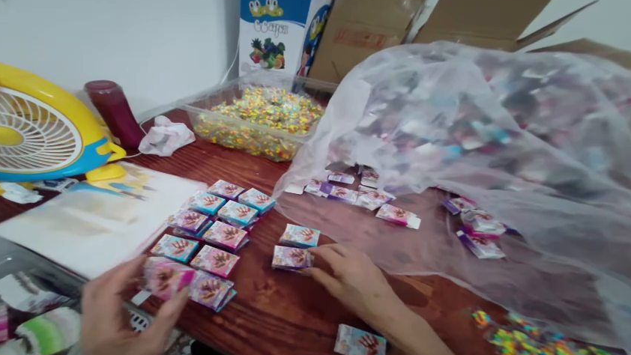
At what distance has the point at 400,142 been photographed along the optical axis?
2.137ft

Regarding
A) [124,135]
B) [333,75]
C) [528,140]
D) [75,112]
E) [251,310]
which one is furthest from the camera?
[333,75]

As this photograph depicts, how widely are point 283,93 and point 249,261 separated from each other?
2.317 ft

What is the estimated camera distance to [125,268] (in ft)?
0.55

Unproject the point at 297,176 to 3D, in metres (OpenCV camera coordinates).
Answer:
(-0.037, 0.000, 0.436)

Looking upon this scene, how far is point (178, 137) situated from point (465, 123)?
2.222 feet

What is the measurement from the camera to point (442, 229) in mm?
535

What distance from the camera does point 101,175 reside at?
41.4 centimetres

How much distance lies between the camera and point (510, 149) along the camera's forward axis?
2.042 ft

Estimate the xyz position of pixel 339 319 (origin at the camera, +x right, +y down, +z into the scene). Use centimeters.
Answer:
(3.3, 27.0, 32.4)

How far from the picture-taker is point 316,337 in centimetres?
29.6

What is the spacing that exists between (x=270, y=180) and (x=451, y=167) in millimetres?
432

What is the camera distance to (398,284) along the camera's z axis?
40.1 centimetres

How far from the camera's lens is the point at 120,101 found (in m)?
0.44

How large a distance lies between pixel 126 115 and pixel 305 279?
576 millimetres

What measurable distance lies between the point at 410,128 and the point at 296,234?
459 millimetres

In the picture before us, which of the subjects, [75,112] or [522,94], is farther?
[522,94]

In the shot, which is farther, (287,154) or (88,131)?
(287,154)

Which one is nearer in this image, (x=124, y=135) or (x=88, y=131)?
(x=88, y=131)

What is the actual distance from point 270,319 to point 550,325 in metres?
0.42

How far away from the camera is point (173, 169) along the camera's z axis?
1.638 ft

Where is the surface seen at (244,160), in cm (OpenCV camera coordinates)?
(-18.3, -5.5, 57.9)

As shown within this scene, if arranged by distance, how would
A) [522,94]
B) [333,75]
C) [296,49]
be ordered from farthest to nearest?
[333,75], [296,49], [522,94]
